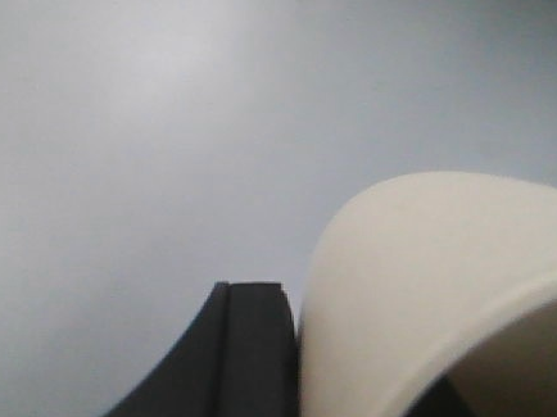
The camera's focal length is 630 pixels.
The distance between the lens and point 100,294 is 4 feet.
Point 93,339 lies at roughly 4 feet from the camera.
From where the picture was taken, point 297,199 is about 4 feet away.
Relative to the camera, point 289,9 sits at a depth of 5 feet.
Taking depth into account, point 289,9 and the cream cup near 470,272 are 5 feet apart.
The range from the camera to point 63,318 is 4 feet.
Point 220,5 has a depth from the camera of 5 feet.
